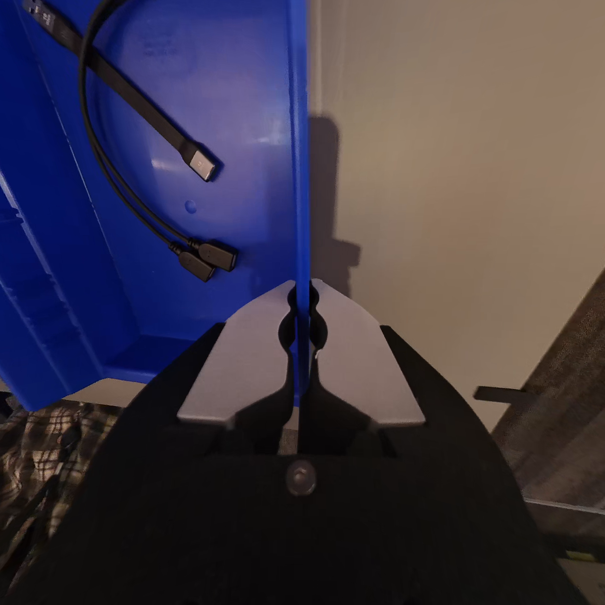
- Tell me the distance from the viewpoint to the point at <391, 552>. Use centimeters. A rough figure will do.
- The depth is 4 cm.
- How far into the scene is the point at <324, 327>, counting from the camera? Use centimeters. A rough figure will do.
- 10 cm from the camera.
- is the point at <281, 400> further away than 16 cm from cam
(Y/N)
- N
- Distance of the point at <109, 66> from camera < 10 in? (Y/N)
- Y
